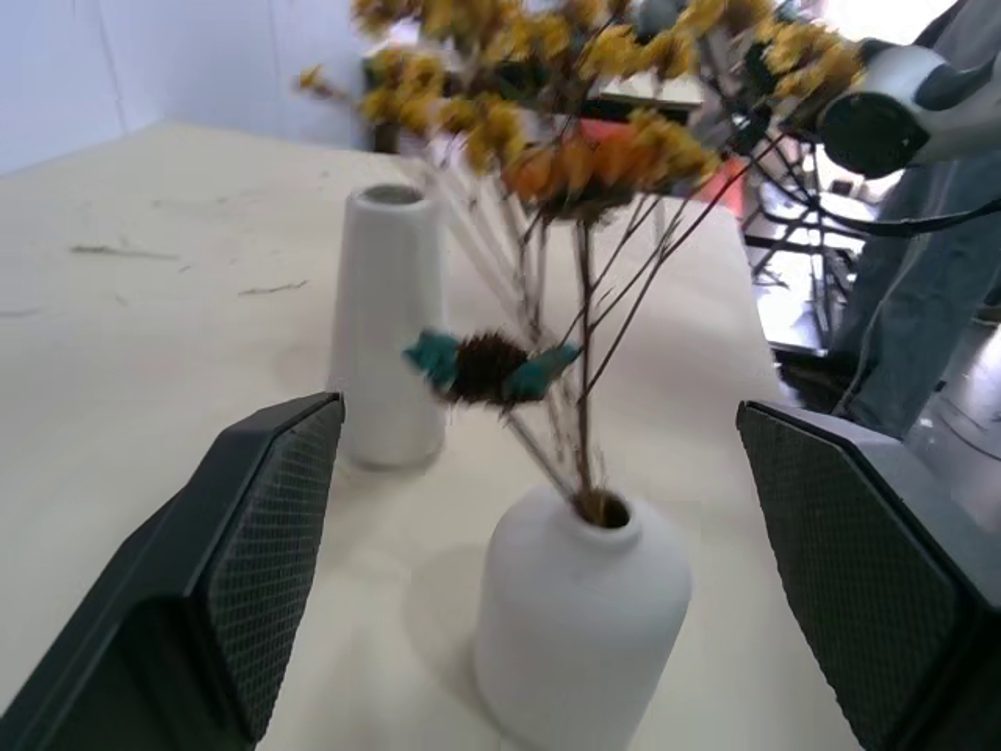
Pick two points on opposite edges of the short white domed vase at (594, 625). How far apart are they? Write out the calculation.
True size ~ 6.7 cm
Endpoints: (480, 609), (677, 638)
Size in the image = sqrt((677 - 480)**2 + (638 - 609)**2) = 199 px
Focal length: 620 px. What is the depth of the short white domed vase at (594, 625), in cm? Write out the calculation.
Distance from the camera = focal length * true size / size in the image = 620 * 6.7 / 199 = 20.9 cm
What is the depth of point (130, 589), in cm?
5.7
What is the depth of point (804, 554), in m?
0.08
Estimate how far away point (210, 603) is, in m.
0.06
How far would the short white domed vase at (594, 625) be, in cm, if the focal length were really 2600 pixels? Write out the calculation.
Distance from the camera = focal length * true size / size in the image = 2600 * 6.7 / 199 = 87.5 cm
